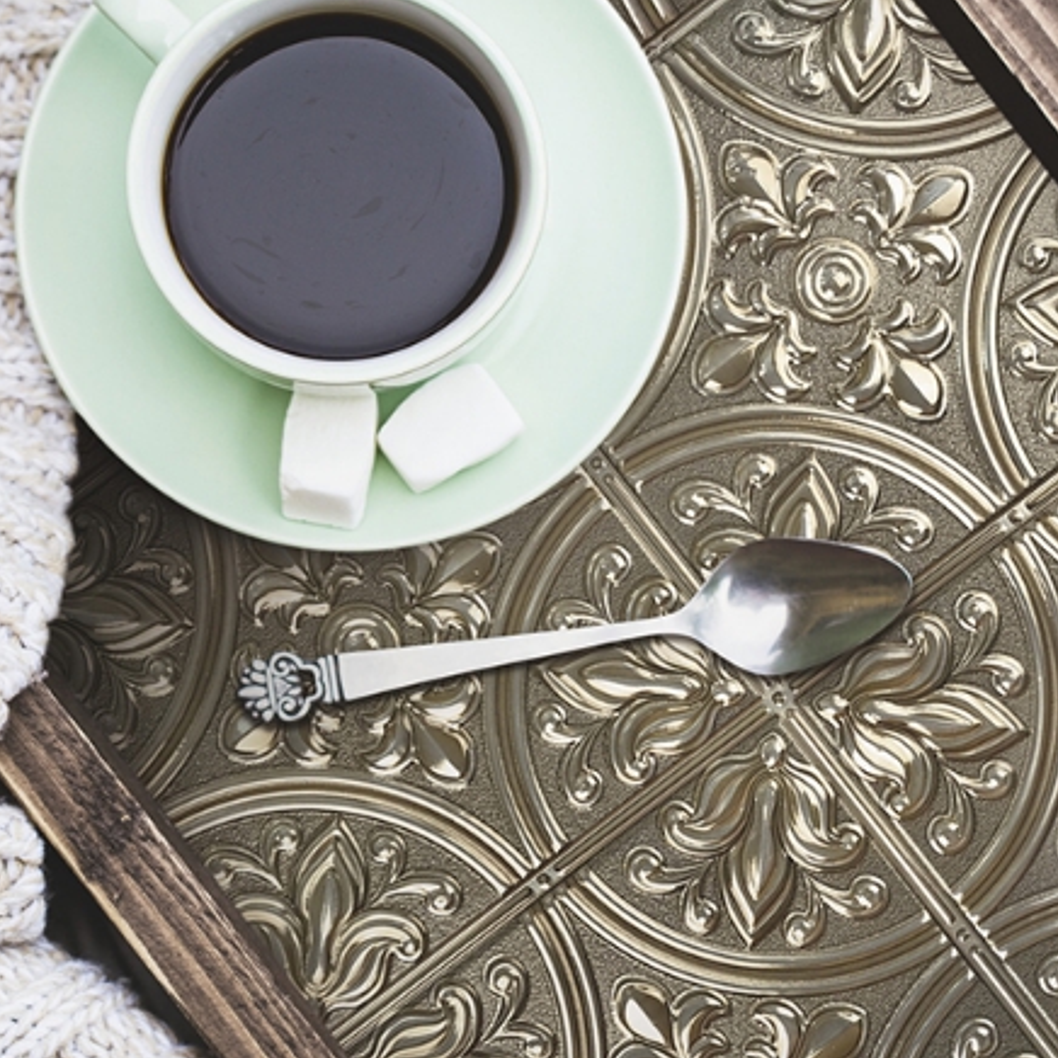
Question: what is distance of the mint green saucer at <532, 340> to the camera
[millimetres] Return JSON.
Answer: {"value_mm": 457}

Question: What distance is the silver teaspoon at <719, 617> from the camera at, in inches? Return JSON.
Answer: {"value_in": 18.4}

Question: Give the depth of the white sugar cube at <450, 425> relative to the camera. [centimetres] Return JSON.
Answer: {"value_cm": 44.6}

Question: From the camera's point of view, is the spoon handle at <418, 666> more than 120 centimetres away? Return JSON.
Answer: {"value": false}

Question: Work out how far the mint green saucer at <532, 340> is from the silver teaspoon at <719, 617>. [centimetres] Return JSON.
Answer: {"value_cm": 7.1}

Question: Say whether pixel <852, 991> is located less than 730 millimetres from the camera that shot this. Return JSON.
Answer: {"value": true}

